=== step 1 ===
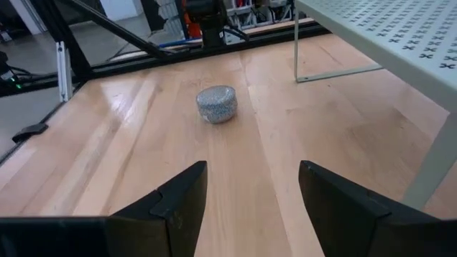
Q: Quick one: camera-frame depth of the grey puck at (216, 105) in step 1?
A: 334mm
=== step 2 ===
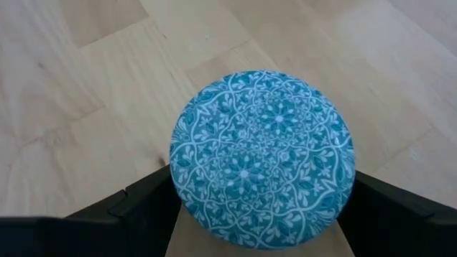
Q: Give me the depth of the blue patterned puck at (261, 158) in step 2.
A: 70mm
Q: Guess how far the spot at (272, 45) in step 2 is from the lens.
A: 139mm
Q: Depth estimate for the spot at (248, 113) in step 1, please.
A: 364mm
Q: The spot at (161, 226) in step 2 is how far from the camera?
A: 81mm
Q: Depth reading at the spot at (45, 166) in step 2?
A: 109mm
